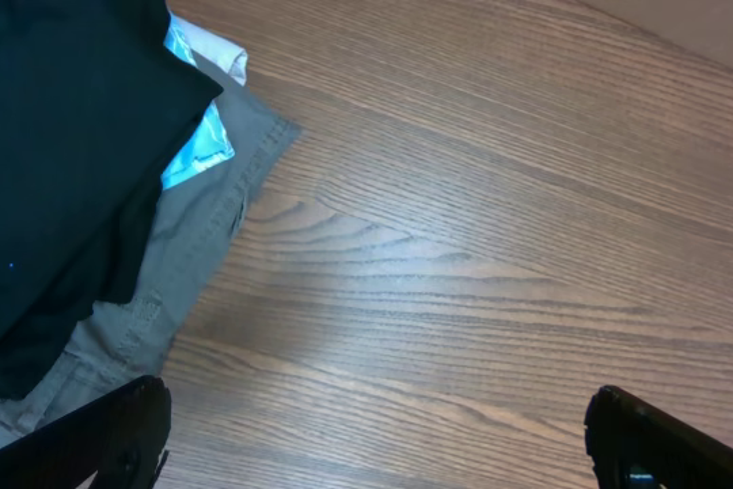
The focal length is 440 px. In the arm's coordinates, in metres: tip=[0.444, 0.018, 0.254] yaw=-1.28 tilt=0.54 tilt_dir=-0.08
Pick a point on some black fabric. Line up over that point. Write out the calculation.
Black fabric: pixel (76, 103)
Spot straight below the gripper: (310, 303)
Error right in the image ~ -0.121 m
Error up in the image ~ 0.106 m
Image right, in the arm's axes = (cos(yaw), sin(yaw)) = (cos(-1.28), sin(-1.28)) = (0.287, -0.958)
Image up, in the arm's axes = (-sin(yaw), cos(yaw)) = (0.958, 0.287)
Move = error right * image right + error up * image up = -0.121 * (0.287, -0.958) + 0.106 * (0.958, 0.287) = (0.067, 0.146) m
Goal = tip + move = (0.444, 0.018) + (0.067, 0.146) = (0.511, 0.164) m
Length of the move = sqrt(0.067**2 + 0.146**2) = 0.161 m
Already lined up (within 0.02 m)? 0.161 >= 0.02, so no
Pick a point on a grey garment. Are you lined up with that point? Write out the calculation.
Grey garment: pixel (118, 345)
Spot straight below the gripper: (310, 303)
Error right in the image ~ -0.119 m
Error up in the image ~ -0.020 m
Image right, in the arm's axes = (cos(yaw), sin(yaw)) = (cos(-1.28), sin(-1.28)) = (0.287, -0.958)
Image up, in the arm's axes = (-sin(yaw), cos(yaw)) = (0.958, 0.287)
Move = error right * image right + error up * image up = -0.119 * (0.287, -0.958) + (-0.020) * (0.958, 0.287) = (-0.053, 0.108) m
Goal = tip + move = (0.444, 0.018) + (-0.053, 0.108) = (0.391, 0.126) m
Length of the move = sqrt((-0.053)**2 + 0.108**2) = 0.120 m
Lined up (within 0.02 m)? 0.120 >= 0.02, so no
